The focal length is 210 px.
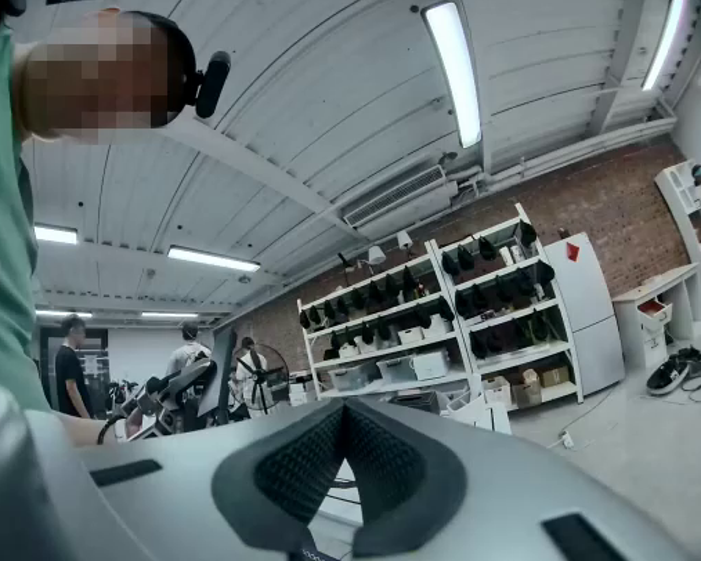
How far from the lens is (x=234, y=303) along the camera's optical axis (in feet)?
17.396

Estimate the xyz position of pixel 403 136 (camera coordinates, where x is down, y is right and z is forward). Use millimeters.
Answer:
(-1523, 552, 1964)

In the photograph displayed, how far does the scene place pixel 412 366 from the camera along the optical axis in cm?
220.8

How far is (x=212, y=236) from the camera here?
2688 mm

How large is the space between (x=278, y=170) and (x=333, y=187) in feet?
2.476

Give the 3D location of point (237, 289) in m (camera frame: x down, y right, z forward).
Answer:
(0.180, -2.704, 4.604)

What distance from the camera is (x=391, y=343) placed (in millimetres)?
2391

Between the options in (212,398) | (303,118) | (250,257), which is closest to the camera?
(212,398)

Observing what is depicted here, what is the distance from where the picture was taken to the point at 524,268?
68.64 inches

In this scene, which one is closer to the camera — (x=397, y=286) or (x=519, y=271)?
(x=519, y=271)

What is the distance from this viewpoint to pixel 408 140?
79.91 inches

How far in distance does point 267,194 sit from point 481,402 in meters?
2.683

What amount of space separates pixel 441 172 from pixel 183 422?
2804 mm

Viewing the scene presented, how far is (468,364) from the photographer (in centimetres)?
188.6

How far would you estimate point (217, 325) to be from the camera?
5.526 m

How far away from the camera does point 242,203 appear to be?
2319 mm

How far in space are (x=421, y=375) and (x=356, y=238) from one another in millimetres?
2480

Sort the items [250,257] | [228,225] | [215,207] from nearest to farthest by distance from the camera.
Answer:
1. [215,207]
2. [228,225]
3. [250,257]

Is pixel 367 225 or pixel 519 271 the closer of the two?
pixel 519 271

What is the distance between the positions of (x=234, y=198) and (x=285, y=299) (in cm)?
272.7

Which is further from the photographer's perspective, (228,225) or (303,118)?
(228,225)

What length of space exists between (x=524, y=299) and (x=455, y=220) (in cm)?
145.6

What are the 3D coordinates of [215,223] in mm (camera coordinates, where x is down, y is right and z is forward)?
(-790, -1777, 2444)
